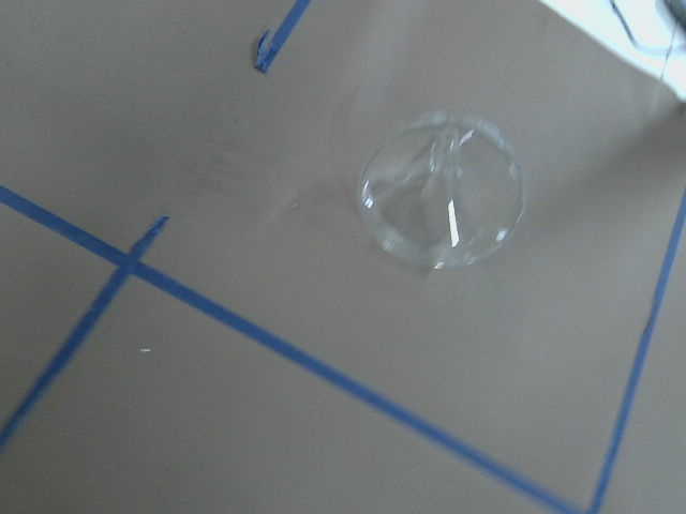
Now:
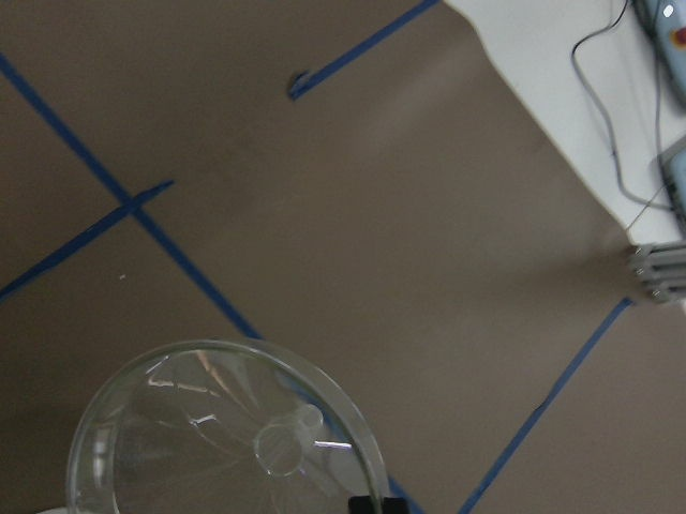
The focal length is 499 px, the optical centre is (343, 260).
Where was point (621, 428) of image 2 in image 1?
out of view
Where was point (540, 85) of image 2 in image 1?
out of view
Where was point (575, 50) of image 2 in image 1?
out of view
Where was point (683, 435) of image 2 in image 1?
out of view
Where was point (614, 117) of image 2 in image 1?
out of view
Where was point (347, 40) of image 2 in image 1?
out of view
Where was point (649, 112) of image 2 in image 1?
out of view
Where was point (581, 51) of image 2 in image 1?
out of view
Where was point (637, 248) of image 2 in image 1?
out of view
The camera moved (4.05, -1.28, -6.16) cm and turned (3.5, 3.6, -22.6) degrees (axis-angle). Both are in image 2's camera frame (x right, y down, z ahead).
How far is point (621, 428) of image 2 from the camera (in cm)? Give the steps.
In image 1: out of view, so can't triangulate
Depth ≈ 56.7 cm
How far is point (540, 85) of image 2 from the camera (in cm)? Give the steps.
In image 1: out of view, so can't triangulate
Depth ≈ 59.8 cm
